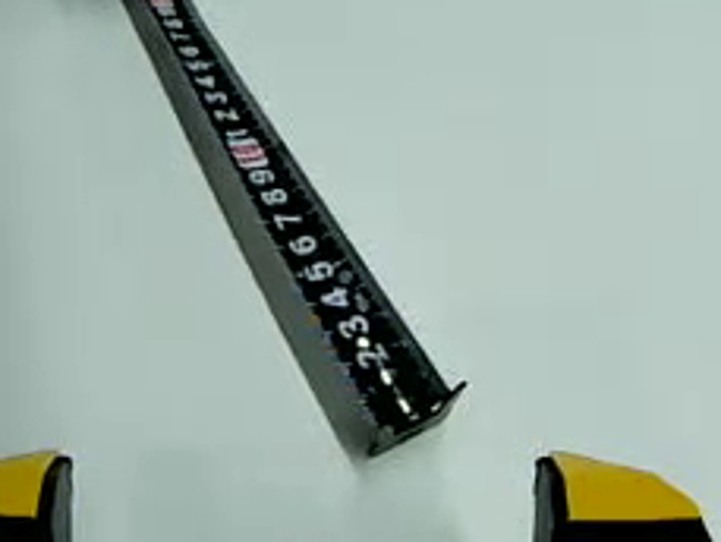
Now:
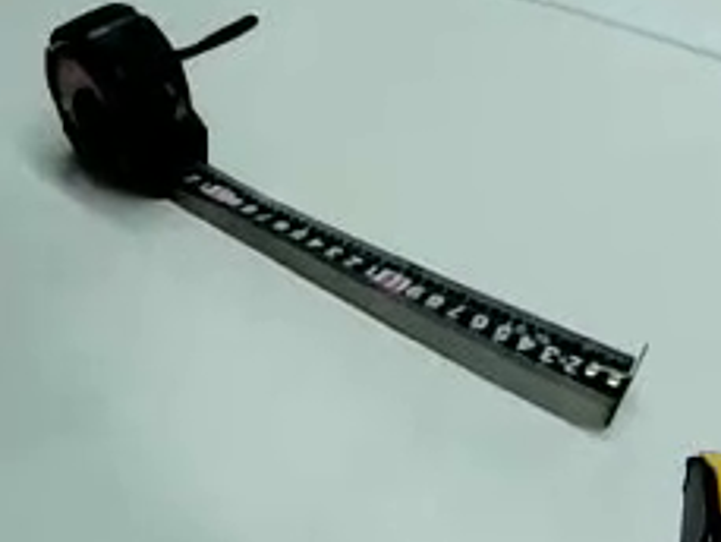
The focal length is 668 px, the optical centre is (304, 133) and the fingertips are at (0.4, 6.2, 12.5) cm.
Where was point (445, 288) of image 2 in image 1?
[297, 187]
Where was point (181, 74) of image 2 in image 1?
out of view
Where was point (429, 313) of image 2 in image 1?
[259, 208]
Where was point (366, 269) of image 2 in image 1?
[234, 129]
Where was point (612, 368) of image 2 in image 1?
[415, 390]
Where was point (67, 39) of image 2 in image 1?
out of view
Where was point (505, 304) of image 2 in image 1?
[347, 238]
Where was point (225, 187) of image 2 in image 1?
out of view
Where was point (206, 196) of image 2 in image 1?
out of view
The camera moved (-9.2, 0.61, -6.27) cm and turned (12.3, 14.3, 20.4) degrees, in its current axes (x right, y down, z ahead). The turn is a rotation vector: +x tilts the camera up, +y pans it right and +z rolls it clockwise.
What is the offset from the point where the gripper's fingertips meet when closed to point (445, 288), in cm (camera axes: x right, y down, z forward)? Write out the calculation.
Match in image 1: (297, 187)
Lens distortion: small
Corrected for the turn = (297, 187) rotated by (-12.3, -14.3, -20.4) degrees = (173, 368)
Shift in x = 173 - 445 = -272 px
Pixels from centre = 173 - 304 = -131 px
Depth = (focal length * move right - pixels from centre * move ahead) / shift = (668 * (-9.2) - (-131) * (-6.27)) / (-272) = (-6145.6 - 821.37) / (-272) = -6966.97 / (-272) = 25.6 cm
Right of the camera ~ 5.6 cm
Down from the camera ~ 6.1 cm
From the fingertips = (right, down, depth) - fingertips = (5.6, 6.1, 25.6) - (0.4, 6.2, 12.5) = (5.2, -0.1, 13.1) cm
If I closed now, would that point be between the fingertips? no
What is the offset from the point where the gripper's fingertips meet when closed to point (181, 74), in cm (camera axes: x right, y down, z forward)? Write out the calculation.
Match in image 1: out of view, so can't triangulate
Depth ~ 31.9 cm
Right of the camera ~ -6.0 cm
Down from the camera ~ -2.9 cm
From the fingertips = (right, down, depth) - fingertips = (-6.0, -2.9, 31.9) - (0.4, 6.2, 12.5) = (-6.4, -9.1, 19.4) cm
If I closed now, would that point be between the fingertips? no
